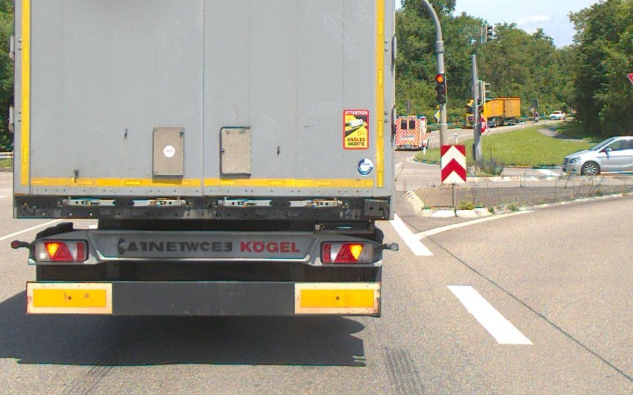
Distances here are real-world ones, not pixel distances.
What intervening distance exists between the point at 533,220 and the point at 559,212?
2206 millimetres

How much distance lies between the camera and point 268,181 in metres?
6.67

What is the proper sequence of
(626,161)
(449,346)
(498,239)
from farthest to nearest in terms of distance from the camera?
(626,161) → (498,239) → (449,346)

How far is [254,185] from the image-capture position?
21.8 ft

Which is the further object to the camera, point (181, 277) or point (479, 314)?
point (479, 314)

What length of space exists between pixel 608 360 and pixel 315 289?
7.00 feet

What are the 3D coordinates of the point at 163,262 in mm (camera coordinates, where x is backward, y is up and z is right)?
(-7330, -448, -1102)

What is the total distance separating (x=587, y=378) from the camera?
6671mm

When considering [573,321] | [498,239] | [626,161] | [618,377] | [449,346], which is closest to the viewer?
[618,377]

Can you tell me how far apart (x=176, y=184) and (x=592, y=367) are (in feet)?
9.99

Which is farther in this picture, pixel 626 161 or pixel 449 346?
pixel 626 161

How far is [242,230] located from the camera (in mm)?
10885

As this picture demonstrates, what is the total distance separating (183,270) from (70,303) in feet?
3.66

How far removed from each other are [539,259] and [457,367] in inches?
258

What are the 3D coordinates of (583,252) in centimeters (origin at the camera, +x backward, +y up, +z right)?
(-1399, -71, 364)

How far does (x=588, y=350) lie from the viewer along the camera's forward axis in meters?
7.58

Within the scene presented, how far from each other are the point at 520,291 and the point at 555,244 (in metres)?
4.69

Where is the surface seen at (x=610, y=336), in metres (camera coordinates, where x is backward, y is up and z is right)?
(-8.07, -1.04, 2.30)

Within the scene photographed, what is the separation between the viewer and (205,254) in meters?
6.86

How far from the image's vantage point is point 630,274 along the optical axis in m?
11.8

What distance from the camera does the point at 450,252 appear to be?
46.7ft

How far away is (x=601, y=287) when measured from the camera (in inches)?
420

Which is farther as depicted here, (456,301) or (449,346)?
(456,301)
